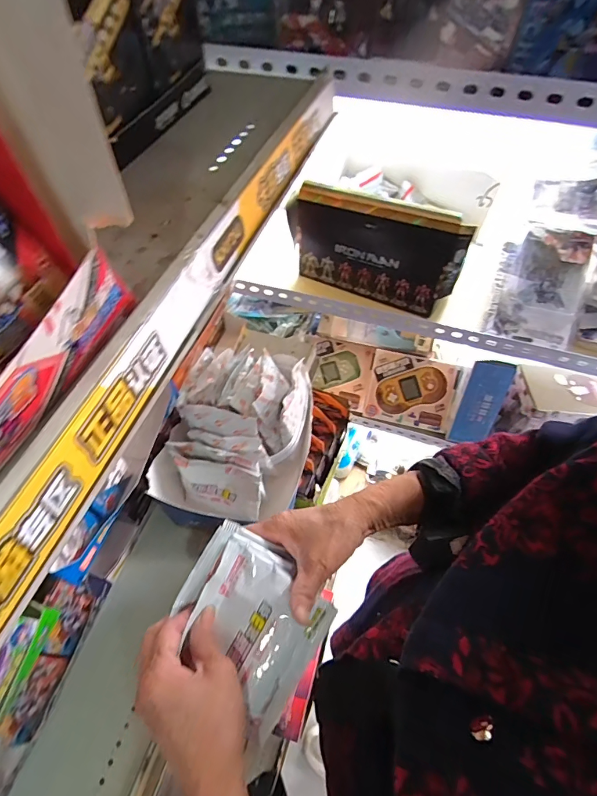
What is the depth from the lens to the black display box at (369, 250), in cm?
62.1
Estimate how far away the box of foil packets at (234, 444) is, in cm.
52.4
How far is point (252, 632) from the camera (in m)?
0.31
